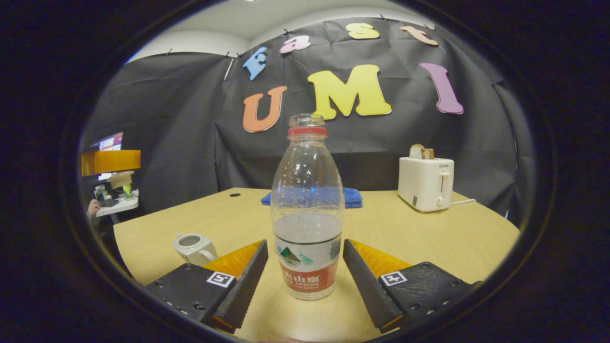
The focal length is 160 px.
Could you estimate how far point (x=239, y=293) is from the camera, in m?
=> around 0.064 m
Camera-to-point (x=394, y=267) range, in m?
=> around 0.083 m
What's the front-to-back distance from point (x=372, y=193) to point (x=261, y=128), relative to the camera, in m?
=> around 0.244 m
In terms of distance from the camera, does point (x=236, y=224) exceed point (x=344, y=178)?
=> no
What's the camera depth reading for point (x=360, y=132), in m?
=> around 0.595 m
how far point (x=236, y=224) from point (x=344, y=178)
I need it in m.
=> around 0.488 m
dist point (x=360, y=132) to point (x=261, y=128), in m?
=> around 0.533 m
